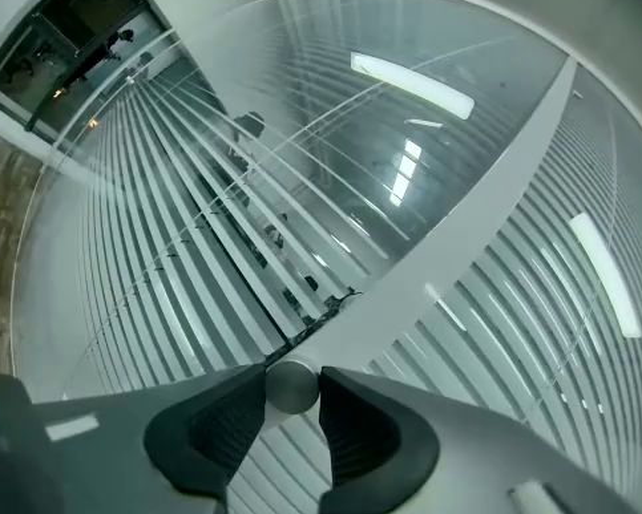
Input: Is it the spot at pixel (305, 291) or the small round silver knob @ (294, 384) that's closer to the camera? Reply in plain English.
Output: Of the spot at pixel (305, 291) and the small round silver knob @ (294, 384), the camera is closer to the small round silver knob @ (294, 384).
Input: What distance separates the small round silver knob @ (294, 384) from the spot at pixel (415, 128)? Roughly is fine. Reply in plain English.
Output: The distance of the small round silver knob @ (294, 384) from the spot at pixel (415, 128) is about 27 centimeters.
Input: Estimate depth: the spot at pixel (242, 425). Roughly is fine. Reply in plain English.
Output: The estimated depth of the spot at pixel (242, 425) from the camera is 7 centimeters.
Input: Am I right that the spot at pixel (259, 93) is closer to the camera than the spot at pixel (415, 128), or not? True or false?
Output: false
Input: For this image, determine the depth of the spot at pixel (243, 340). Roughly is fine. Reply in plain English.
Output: The spot at pixel (243, 340) is at a depth of 16 centimeters.
